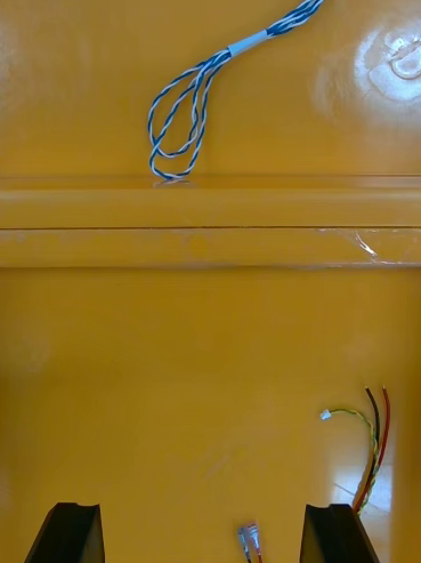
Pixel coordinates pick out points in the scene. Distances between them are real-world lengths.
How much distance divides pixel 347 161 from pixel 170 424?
0.179m

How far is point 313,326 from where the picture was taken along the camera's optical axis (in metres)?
0.257

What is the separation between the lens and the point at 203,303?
25.2cm

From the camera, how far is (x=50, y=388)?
0.263 m

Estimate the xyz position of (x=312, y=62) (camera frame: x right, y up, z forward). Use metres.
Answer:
(0.050, 0.108, 0.226)

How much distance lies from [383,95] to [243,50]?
0.074 metres

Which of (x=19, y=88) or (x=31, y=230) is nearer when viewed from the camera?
(x=31, y=230)

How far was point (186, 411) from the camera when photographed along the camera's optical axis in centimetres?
26.7

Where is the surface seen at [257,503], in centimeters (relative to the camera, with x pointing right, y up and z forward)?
(3.0, -14.3, 28.4)

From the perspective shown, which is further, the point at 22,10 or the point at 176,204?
the point at 22,10

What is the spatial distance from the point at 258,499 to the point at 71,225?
0.687 ft

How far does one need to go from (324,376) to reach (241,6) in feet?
0.656

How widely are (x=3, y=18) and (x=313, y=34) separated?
0.492 ft

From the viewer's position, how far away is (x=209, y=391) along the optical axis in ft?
0.868

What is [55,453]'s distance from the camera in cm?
27.3

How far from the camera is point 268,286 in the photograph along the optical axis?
0.251m

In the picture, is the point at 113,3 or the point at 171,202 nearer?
the point at 171,202

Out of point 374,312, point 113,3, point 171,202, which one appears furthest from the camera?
point 374,312

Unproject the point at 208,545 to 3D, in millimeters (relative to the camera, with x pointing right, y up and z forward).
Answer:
(-1, -175, 290)

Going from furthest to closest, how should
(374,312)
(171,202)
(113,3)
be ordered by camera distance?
1. (374,312)
2. (113,3)
3. (171,202)

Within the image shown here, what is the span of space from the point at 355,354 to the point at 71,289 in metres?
0.166

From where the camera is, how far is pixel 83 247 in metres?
0.187

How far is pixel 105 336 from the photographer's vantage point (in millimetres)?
256
